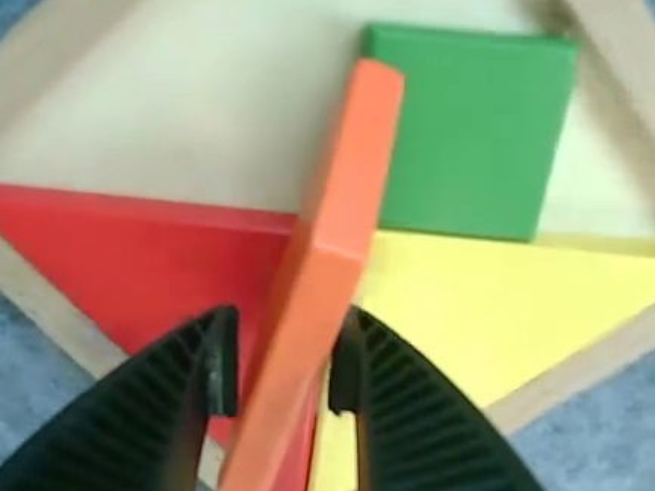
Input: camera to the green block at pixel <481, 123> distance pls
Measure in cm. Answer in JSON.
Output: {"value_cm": 11.6}
